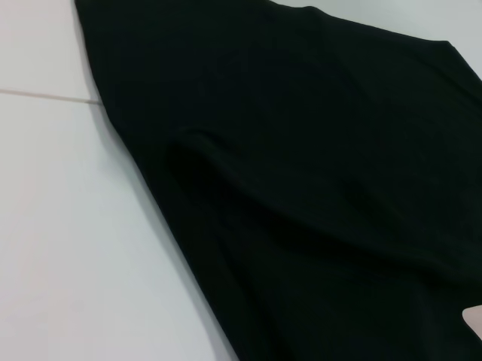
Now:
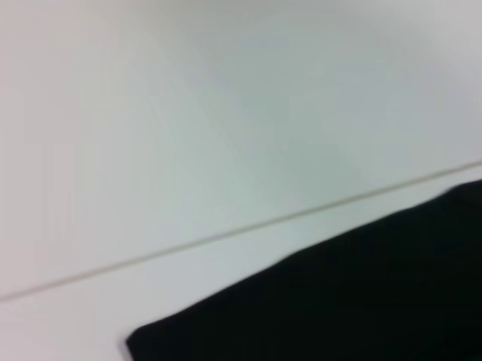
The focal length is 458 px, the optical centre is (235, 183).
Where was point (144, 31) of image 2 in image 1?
out of view
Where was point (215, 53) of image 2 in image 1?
out of view
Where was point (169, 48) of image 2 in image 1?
out of view
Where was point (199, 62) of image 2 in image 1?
out of view
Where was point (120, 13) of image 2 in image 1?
out of view
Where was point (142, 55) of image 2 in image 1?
out of view
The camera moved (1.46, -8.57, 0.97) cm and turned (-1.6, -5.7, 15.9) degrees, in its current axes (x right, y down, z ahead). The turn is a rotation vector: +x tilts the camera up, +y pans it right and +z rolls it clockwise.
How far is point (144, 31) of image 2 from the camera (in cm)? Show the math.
In image 1: out of view, so can't triangulate
Estimated depth ≈ 50.3 cm
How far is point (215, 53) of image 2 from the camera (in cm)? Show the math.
In image 1: out of view, so can't triangulate
Estimated depth ≈ 48.6 cm
